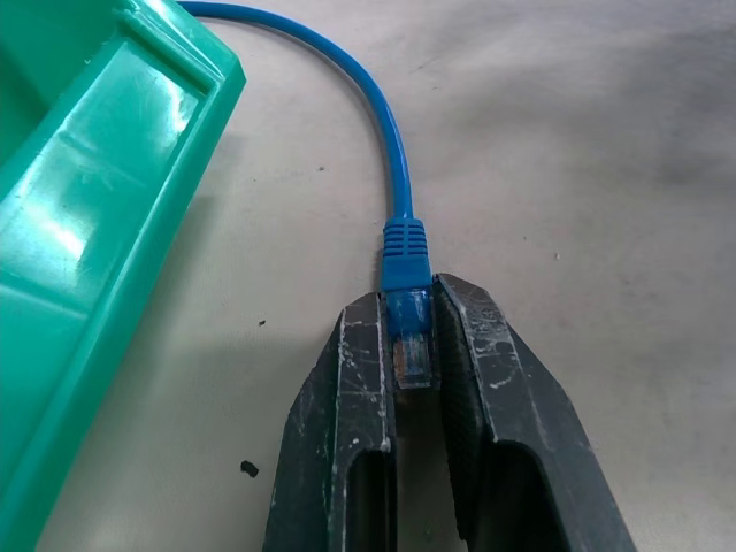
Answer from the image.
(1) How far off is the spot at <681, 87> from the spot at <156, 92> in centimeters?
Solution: About 14.4 centimetres
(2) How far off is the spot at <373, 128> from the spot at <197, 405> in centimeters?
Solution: About 9.4 centimetres
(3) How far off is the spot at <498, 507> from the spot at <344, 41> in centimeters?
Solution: About 15.6 centimetres
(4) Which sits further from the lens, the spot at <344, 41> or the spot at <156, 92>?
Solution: The spot at <344, 41>
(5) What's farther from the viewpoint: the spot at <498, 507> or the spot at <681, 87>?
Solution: The spot at <681, 87>
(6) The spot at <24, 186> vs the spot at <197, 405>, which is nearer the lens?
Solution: The spot at <24, 186>
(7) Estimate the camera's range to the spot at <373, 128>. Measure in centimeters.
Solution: About 14.0 centimetres
